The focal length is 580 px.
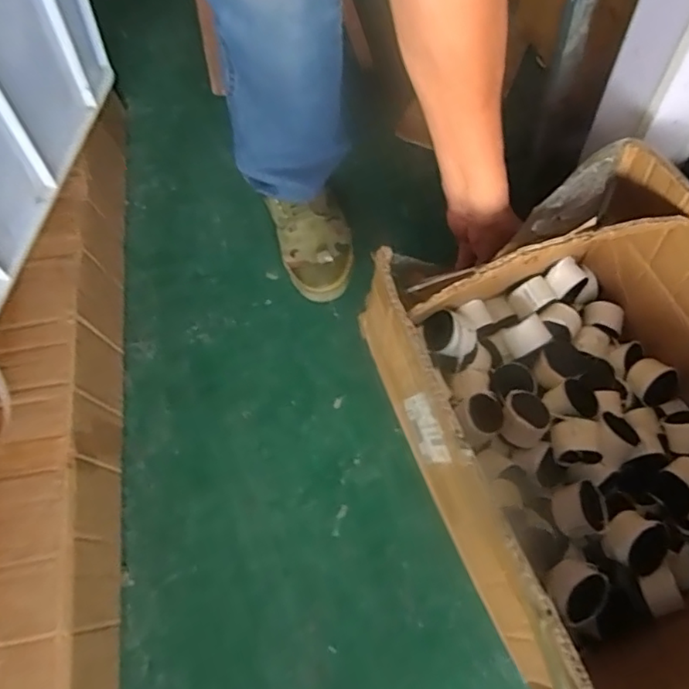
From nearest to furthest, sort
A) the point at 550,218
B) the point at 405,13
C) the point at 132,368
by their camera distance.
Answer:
1. the point at 405,13
2. the point at 550,218
3. the point at 132,368

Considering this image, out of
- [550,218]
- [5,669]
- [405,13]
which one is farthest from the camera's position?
[5,669]

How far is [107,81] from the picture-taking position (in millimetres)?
714

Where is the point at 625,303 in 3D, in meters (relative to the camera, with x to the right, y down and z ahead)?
(0.357, -0.053, 0.690)

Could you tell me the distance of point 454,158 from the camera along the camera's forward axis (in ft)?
1.642

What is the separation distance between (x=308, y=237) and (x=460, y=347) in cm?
31.3

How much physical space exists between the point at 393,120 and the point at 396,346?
1.877ft

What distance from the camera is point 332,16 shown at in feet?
1.668

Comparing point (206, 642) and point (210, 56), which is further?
point (210, 56)

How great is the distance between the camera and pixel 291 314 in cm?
88.8

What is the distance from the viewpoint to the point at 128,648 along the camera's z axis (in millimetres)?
755

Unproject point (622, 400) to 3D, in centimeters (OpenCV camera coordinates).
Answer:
(33.5, 6.7, 66.0)

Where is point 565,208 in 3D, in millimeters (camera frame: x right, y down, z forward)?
(206, -127, 512)

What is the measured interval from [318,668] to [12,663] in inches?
12.34

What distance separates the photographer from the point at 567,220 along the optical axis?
1.645 ft

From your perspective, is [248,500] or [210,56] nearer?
[248,500]

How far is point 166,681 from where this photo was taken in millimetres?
738

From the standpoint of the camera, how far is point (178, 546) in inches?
30.88

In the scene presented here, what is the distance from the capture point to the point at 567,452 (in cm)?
58.4

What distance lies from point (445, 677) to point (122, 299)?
67.8cm

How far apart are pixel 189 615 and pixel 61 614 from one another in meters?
0.154

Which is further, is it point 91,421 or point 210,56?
point 210,56

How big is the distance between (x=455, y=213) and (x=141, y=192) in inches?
25.99
